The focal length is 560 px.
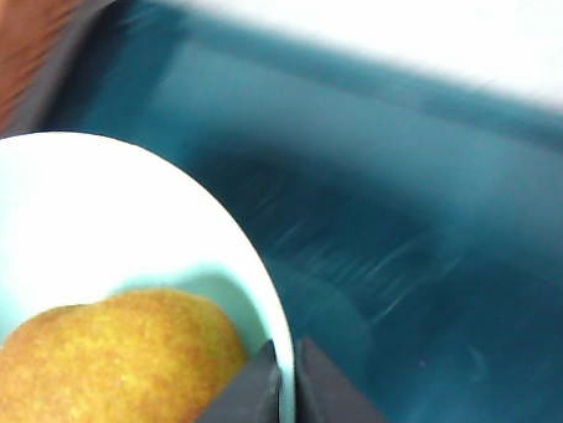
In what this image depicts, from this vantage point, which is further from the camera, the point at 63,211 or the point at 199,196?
the point at 63,211

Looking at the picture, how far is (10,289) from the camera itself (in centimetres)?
15.0

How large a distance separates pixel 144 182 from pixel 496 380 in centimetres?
12.6

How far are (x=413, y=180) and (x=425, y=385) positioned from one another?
0.07m

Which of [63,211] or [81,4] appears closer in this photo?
[63,211]

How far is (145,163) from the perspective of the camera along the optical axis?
0.355 ft

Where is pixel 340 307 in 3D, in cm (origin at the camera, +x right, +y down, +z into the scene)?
(2.1, 3.3, 19.4)

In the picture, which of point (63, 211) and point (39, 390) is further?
point (63, 211)

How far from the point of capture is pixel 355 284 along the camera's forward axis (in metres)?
0.20

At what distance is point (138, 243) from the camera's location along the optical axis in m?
0.15

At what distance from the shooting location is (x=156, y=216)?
0.14m

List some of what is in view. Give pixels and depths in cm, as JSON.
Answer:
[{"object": "bowl", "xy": [27, 212], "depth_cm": 14.0}, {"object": "golden fruit", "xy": [103, 392], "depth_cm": 11.1}]

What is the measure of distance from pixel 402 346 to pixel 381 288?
2.1 centimetres

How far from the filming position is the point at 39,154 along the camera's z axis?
0.398 ft

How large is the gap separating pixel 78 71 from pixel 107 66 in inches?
0.53

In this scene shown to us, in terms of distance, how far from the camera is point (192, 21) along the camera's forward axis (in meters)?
0.24

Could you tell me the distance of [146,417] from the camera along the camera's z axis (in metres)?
0.11

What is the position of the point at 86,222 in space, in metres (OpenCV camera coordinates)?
(-0.050, 0.003, 0.145)
